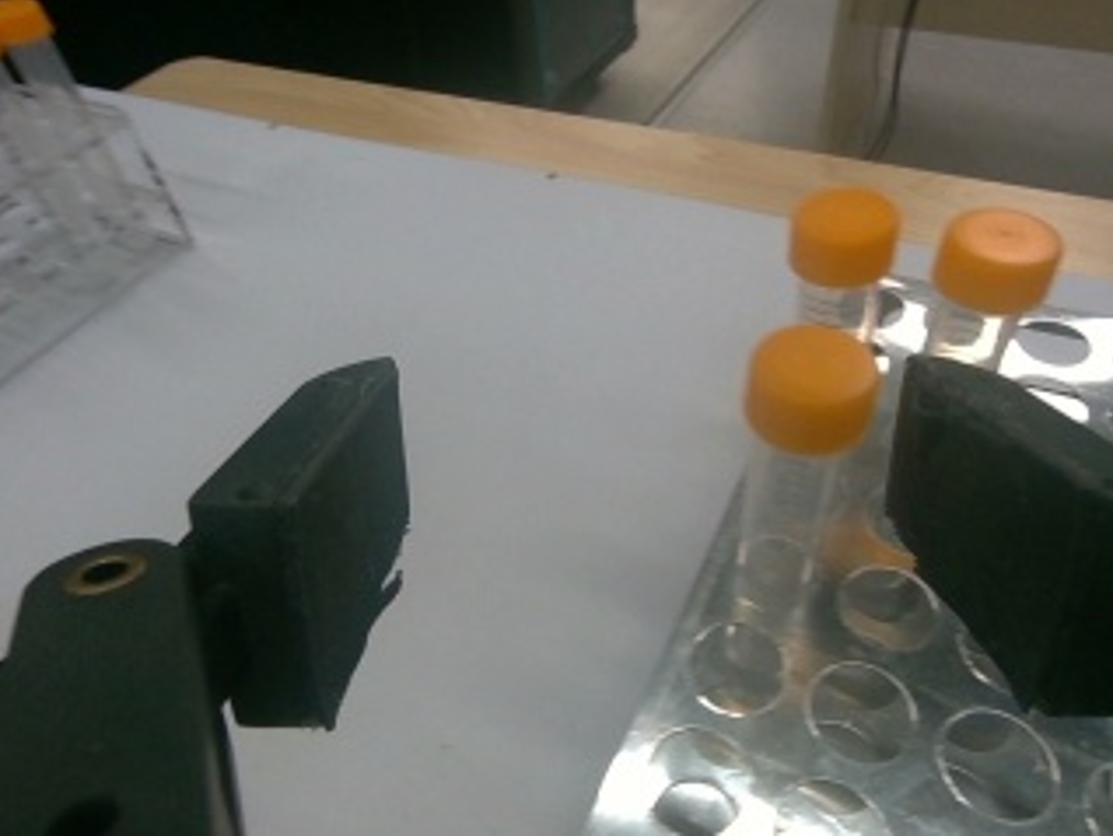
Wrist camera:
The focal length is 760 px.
If the cap at <813, 372> should be pushed away from the orange-capped tube at <999, 253>, do the fingers go on its right or left side in the camera image?

Right

Would sliding the orange-capped tube at <999, 253> a little rightward in the image bring it nearer to the cap at <813, 372>?

No

